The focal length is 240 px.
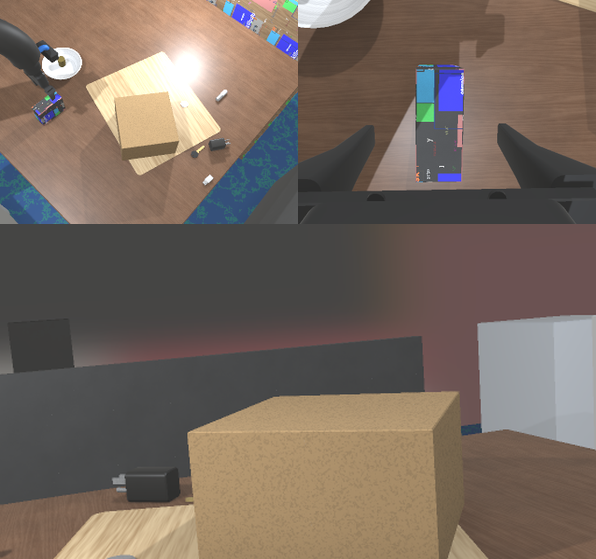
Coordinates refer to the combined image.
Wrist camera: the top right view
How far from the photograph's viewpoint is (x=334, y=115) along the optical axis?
0.852 ft

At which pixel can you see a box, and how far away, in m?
(439,123), 0.189 m

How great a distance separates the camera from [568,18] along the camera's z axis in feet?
0.830

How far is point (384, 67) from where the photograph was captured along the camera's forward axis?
252 millimetres

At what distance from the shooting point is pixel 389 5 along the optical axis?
0.237m
